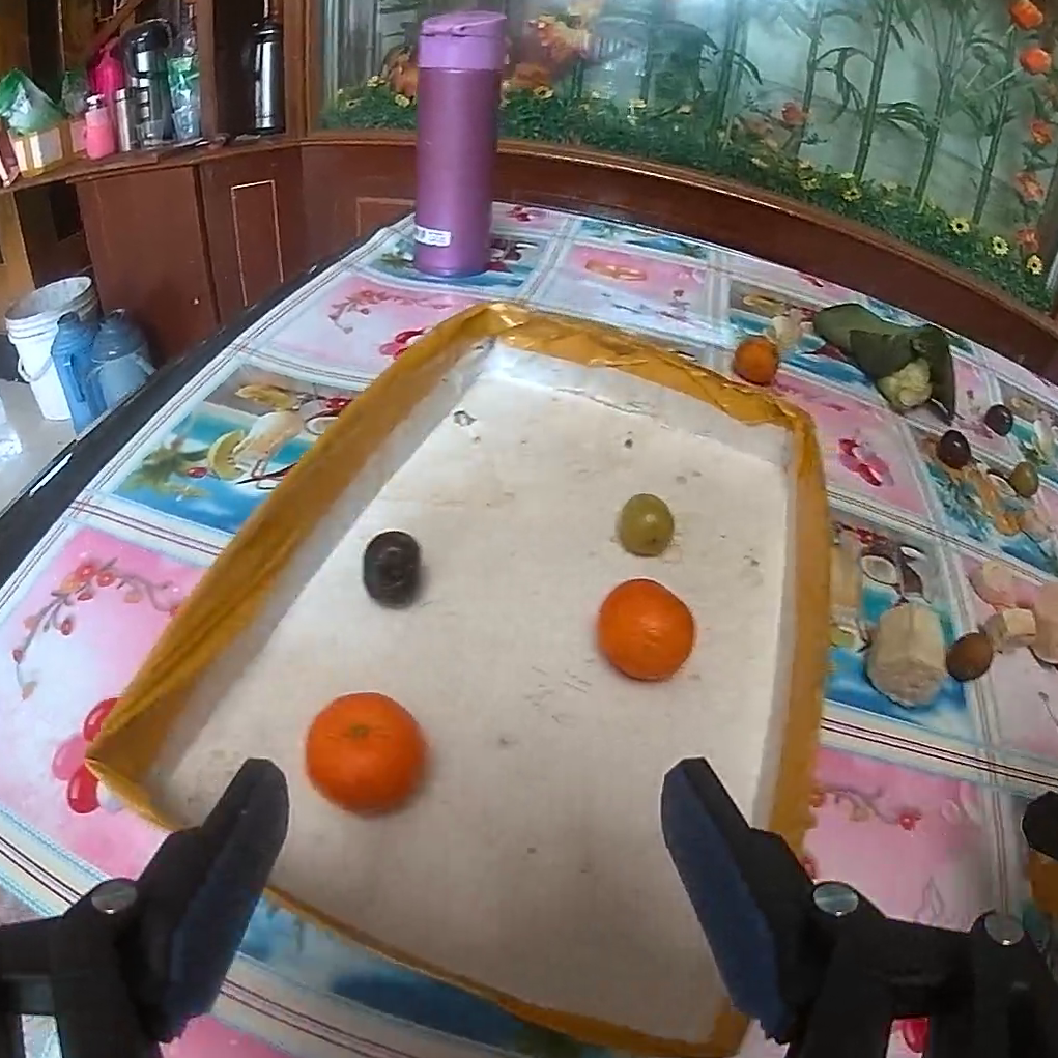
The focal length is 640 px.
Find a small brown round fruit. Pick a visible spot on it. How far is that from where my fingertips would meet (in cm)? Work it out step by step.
Where the fingertips would meet: pixel (470, 766), depth: about 13.1 cm
Small brown round fruit: pixel (646, 524), depth: about 25.2 cm
Forward = object depth - fingertip depth = 25.2 - 13.1 = 12.1 cm
Right of the fingertips: about 7.1 cm
Down from the fingertips: about -6.5 cm
Distance = sqrt(forward^2 + right^2 + down^2) = sqrt(12.1^2 + 7.1^2 + (-6.5)^2) = 15.5 cm
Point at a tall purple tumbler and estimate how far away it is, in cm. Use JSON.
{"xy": [456, 229], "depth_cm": 43.5}
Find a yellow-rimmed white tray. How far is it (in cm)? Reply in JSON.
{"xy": [524, 880], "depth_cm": 17.4}
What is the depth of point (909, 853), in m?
0.178
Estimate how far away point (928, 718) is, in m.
0.217
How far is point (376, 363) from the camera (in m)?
0.363
